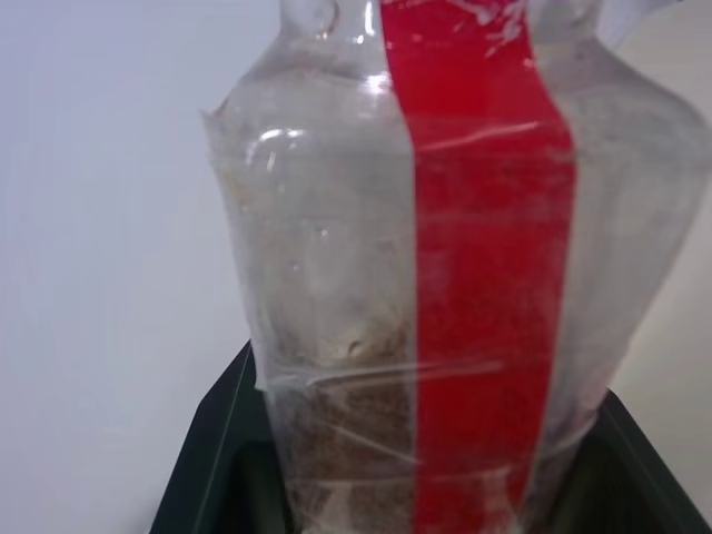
The estimated depth of point (259, 436) from the camera is 6.3 centimeters.
Point (650, 490) sits 6.0 centimeters from the camera.
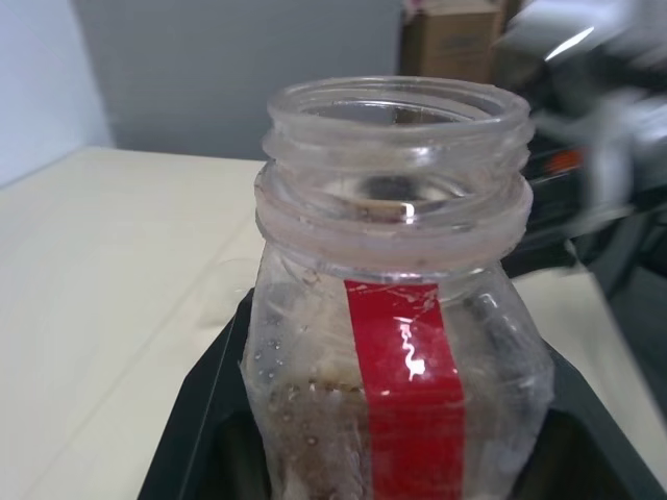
The estimated depth of point (589, 356) from the camera is 32.8 centimeters.
Point (533, 336) sits 6.5 centimeters from the camera.
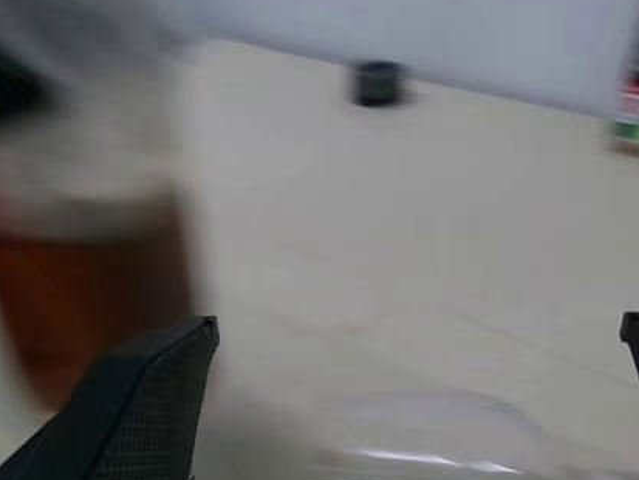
The estimated depth of point (146, 367) from the camera is 7.5 centimeters.
Point (362, 90) sits 67.3 centimeters from the camera.
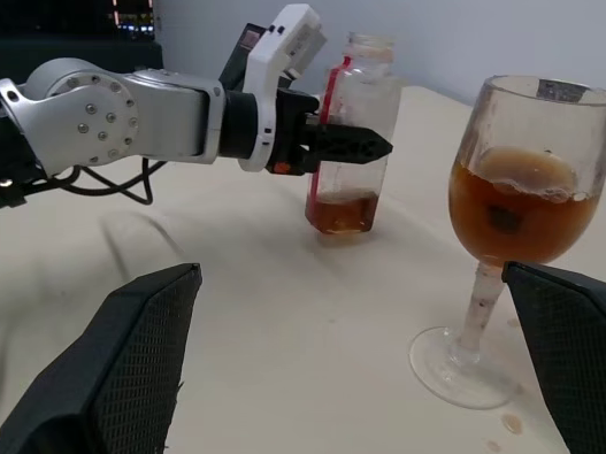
The estimated depth of the little reddish-brown drink located at (344, 213) from the camera is 37.9 centimeters.
Point (452, 335) sits 29.5 centimeters from the camera.
